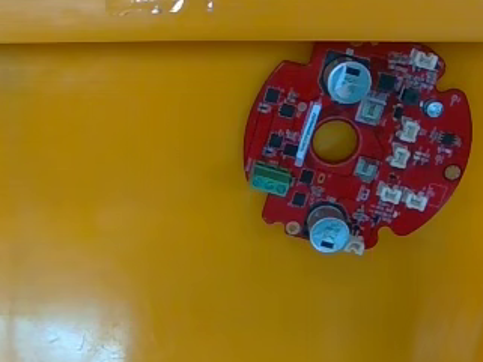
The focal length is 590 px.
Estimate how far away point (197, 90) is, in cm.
24.5
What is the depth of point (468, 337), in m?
0.295
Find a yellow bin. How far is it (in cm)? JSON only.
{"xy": [42, 322], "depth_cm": 28.9}
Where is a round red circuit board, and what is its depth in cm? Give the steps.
Pixel: (346, 146)
Opposite edges: (244, 147), (470, 147)
Apparent span = 470 − 244 = 226 px
True span ≈ 9.2 cm
Distance = focal length × true span / apparent span = 590 × 9.2 / 226 = 24.0 cm
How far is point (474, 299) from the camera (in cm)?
28.7
